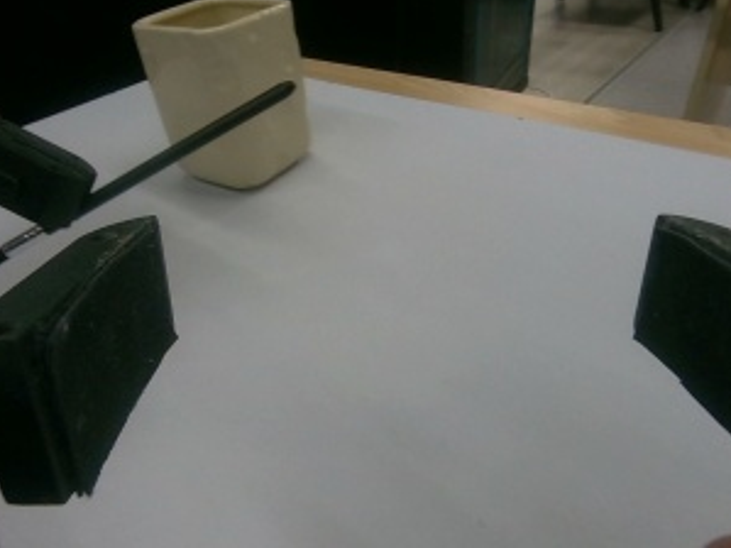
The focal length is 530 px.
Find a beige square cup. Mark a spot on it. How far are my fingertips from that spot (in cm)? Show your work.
Where the fingertips would meet: pixel (407, 285), depth ≈ 11.2 cm
Beige square cup: pixel (216, 42), depth ≈ 30.2 cm
Forward = object depth - fingertip depth = 30.2 - 11.2 = 19.0 cm
Right of the fingertips ≈ -9.4 cm
Down from the fingertips ≈ -12.7 cm
Distance = √(forward² + right² + down²) = √(19.0² + (-9.4)² + (-12.7)²) = 24.7 cm
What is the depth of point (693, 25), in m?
2.864
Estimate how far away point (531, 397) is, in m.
0.215
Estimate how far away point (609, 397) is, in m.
0.211
